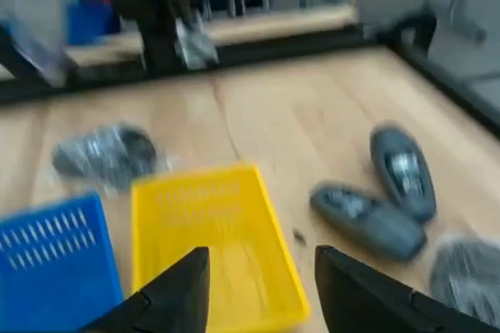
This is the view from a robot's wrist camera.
Going 24 cm along the direction the fingers point: short of the blue tray at 35,280 still? Answer yes or no. Answer: no
to reach the blue tray at 35,280 do the jaws go right? Answer yes or no. Answer: no
wrist view, fingers at the blue tray at 35,280, up or down? Answer: down
